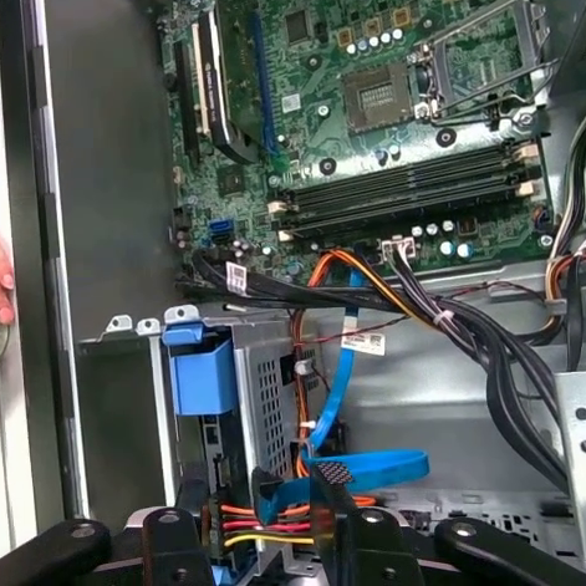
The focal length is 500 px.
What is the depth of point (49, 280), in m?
0.234
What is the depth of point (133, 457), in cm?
29.0
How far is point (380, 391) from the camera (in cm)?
33.3
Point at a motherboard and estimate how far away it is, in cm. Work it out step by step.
Location: (363, 120)
Edges: (173, 139), (539, 119)
Size in pixels = √((539 - 173)² + (139 - 119)²) = 367 px
Real size ≈ 24.7 cm
Distance from the camera = focal length · real size / size in pixels = 500 · 24.7 / 367 = 33.7 cm
